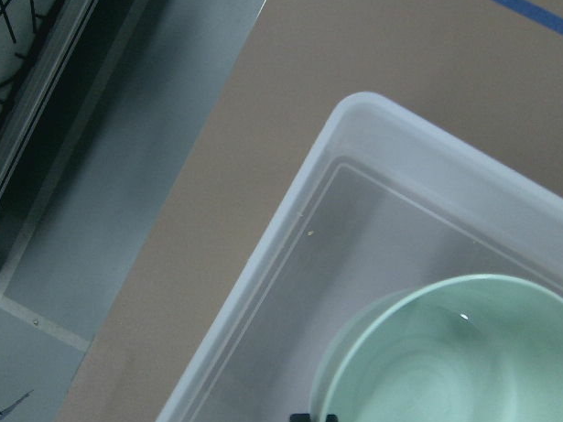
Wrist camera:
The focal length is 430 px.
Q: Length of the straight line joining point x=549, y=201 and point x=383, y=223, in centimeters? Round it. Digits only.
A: 11
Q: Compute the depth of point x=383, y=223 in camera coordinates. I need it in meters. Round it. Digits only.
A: 0.28
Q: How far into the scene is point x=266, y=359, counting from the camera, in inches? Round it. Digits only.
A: 11
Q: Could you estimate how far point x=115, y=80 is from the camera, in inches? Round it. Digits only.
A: 45
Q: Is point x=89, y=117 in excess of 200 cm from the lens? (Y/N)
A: N.
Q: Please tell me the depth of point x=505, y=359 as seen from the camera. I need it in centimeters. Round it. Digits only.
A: 22
